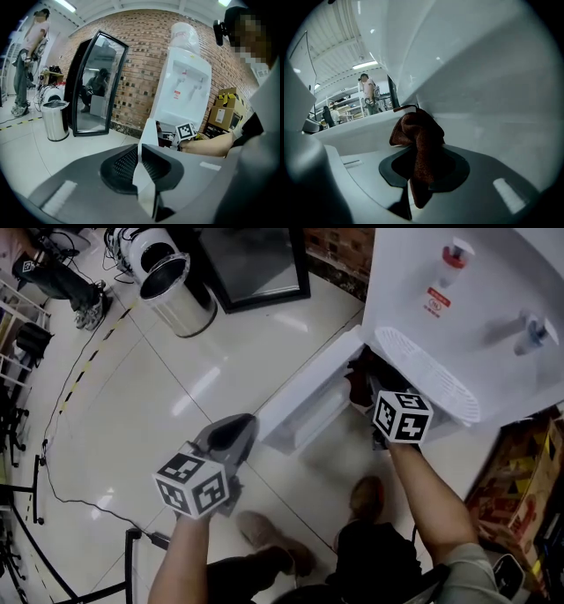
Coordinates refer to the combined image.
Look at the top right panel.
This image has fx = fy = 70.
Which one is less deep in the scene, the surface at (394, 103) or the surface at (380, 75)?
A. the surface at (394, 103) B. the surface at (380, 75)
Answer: A
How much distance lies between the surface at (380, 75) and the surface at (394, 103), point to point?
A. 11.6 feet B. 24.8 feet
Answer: A
